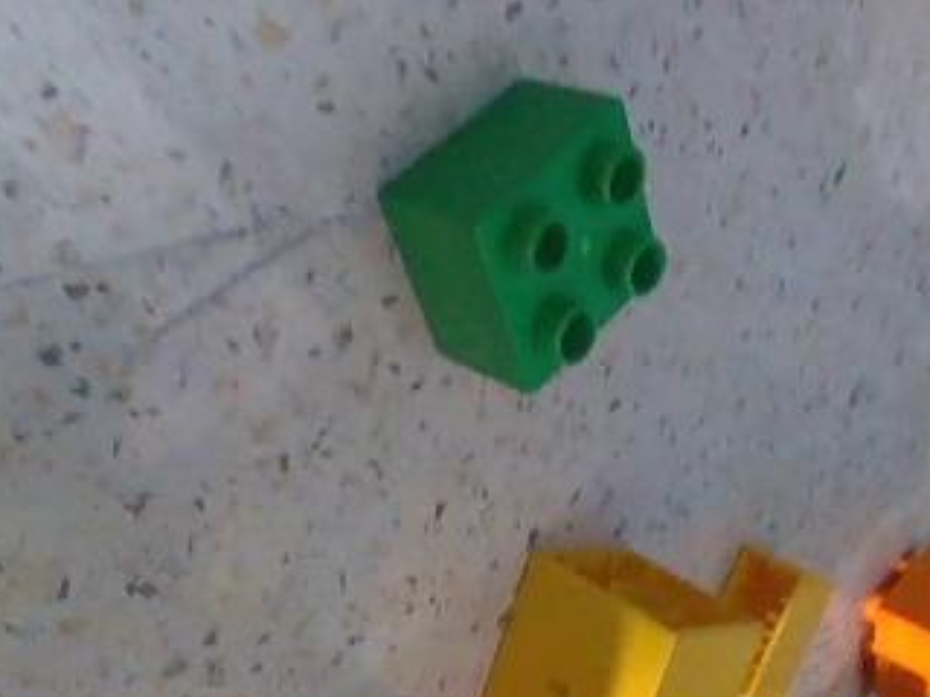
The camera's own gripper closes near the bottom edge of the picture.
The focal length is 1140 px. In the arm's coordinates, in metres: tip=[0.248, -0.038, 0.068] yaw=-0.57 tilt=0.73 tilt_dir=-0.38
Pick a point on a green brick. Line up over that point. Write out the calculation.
Green brick: pixel (530, 230)
Spot straight below the gripper: (48, 434)
Offset right in the picture ≈ 0.057 m
Offset up in the picture ≈ 0.019 m
Picture right, in the arm's axes = (cos(yaw), sin(yaw)) = (cos(-0.57), sin(-0.57)) = (0.842, -0.540)
Picture up, in the arm's axes = (-sin(yaw), cos(yaw)) = (0.540, 0.842)
Move = offset right × picture right + offset up × picture up = 0.057 × (0.842, -0.540) + 0.019 × (0.540, 0.842) = (0.058, -0.015) m
Goal = tip + move = (0.248, -0.038) + (0.058, -0.015) = (0.306, -0.053) m
Length of the move = √(0.058² + (-0.015)²) = 0.060 m
Already lined up (within 0.02 m)? 0.060 ≥ 0.02, so no
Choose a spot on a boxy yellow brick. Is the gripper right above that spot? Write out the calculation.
Boxy yellow brick: pixel (617, 695)
Spot straight below the gripper: (48, 434)
Offset right in the picture ≈ 0.082 m
Offset up in the picture ≈ -0.067 m
Picture right, in the arm's axes = (cos(yaw), sin(yaw)) = (cos(-0.57), sin(-0.57)) = (0.842, -0.540)
Picture up, in the arm's axes = (-sin(yaw), cos(yaw)) = (0.540, 0.842)
Move = offset right × picture right + offset up × picture up = 0.082 × (0.842, -0.540) + (-0.067) × (0.540, 0.842) = (0.033, -0.101) m
Goal = tip + move = (0.248, -0.038) + (0.033, -0.101) = (0.281, -0.139) m
Length of the move = √(0.033² + (-0.101)²) = 0.106 m
Lined up (within 0.02 m)? 0.106 ≥ 0.02, so no
